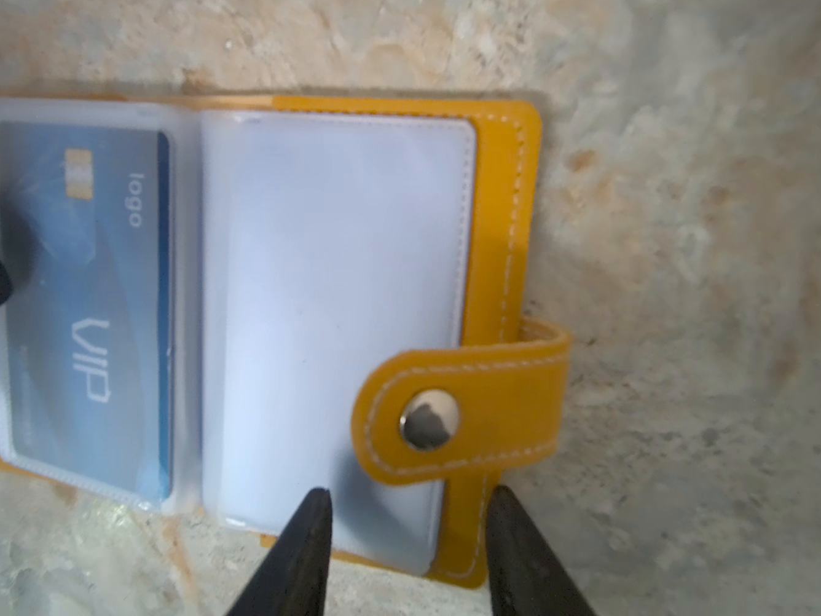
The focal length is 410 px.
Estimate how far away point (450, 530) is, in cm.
9.6
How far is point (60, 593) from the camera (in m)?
0.138
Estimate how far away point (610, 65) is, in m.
0.082
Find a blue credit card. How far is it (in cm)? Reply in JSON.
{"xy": [84, 227], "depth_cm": 10.1}
